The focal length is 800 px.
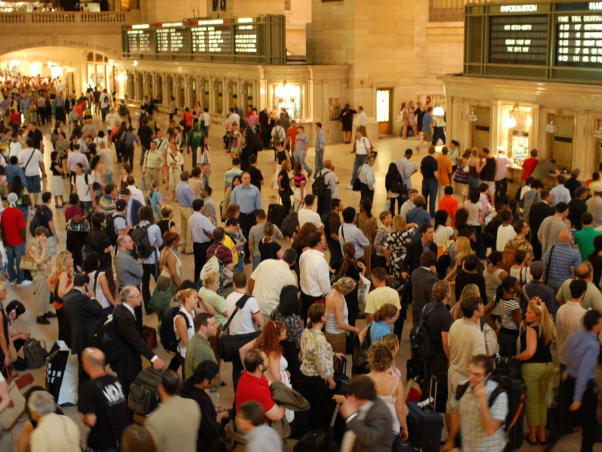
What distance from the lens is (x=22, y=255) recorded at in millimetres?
12439

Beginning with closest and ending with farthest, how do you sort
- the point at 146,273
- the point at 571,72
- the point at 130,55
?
1. the point at 146,273
2. the point at 571,72
3. the point at 130,55

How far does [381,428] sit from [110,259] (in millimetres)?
6148

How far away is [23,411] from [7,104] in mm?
28645

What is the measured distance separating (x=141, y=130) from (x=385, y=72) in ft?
33.0

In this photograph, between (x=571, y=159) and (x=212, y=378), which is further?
(x=571, y=159)

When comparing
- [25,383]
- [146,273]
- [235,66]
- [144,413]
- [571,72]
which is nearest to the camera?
[144,413]

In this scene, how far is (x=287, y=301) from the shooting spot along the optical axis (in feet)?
24.7

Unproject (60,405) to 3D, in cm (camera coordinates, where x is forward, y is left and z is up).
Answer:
(832, 249, -186)

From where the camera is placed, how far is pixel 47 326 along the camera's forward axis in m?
10.8

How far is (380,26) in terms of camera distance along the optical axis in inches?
1095

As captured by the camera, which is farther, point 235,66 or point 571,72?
point 235,66

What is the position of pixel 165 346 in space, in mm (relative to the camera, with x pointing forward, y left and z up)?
(7787, 1310, -1163)

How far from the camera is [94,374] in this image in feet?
20.0

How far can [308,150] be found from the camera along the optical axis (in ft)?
86.6

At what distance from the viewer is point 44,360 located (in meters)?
9.52

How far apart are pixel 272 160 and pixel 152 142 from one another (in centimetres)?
766

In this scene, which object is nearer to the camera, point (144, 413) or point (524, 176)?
point (144, 413)

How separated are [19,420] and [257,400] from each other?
2.83 metres

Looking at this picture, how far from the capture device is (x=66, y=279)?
868 cm

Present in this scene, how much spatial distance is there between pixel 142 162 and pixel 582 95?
1164cm

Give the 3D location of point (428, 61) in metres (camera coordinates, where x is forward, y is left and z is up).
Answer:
(32.65, -5.20, 6.70)

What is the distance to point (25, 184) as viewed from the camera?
1720cm
